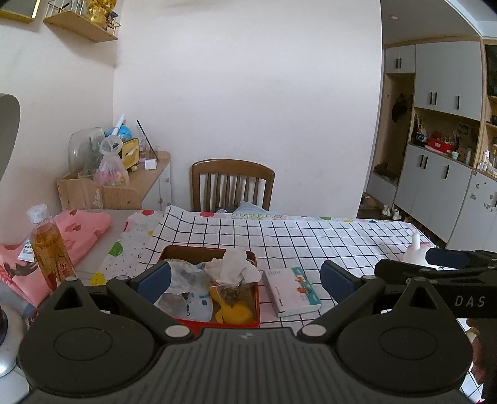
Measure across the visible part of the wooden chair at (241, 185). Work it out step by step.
Real size ~ 46.1 cm
Edges: (190, 185), (273, 185)
Size in pixels = 273 - 190 = 83 px
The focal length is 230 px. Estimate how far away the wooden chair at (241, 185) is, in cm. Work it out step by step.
Distance from the camera = focal length * real size / size in pixels = 230 * 46.1 / 83 = 127.7 cm
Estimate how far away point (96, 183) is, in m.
0.647
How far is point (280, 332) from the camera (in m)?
0.059
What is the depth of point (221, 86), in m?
1.139
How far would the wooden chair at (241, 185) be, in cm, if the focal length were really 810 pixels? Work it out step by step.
Distance from the camera = focal length * real size / size in pixels = 810 * 46.1 / 83 = 449.9 cm
